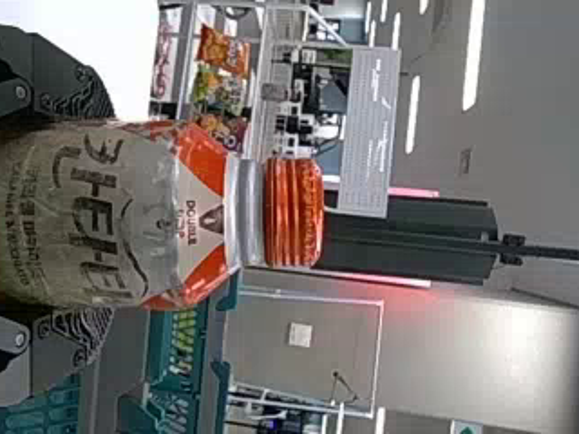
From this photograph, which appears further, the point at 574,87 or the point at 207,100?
the point at 574,87

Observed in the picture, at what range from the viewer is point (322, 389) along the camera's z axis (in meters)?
2.302

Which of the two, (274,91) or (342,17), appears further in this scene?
(342,17)

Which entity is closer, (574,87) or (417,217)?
(417,217)

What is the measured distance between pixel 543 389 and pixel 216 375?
91.49 inches

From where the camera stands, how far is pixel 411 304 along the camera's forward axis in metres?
2.292

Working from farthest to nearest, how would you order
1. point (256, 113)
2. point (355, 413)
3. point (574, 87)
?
point (574, 87), point (355, 413), point (256, 113)

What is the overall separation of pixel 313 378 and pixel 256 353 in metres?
0.367

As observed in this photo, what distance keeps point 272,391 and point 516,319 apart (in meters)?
1.415

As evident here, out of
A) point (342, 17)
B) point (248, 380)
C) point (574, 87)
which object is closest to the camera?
point (248, 380)

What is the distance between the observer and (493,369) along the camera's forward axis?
7.354 feet

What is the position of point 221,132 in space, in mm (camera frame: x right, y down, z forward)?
(-279, -343, 1580)

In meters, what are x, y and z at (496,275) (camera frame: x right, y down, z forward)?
(1.607, 0.459, 3.177)

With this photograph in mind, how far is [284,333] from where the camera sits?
7.622ft

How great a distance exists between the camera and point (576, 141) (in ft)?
8.496

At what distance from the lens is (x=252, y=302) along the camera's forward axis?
2344 millimetres

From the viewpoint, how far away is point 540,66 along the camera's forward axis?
10.188ft

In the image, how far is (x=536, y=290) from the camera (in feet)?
8.879

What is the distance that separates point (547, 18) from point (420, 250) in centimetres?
267.0

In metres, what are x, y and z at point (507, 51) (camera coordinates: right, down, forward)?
(1.941, -1.484, 3.634)

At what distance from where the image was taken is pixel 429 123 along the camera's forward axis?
17.638 ft

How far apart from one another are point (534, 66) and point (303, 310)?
2653 millimetres

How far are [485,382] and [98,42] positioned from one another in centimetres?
245.8
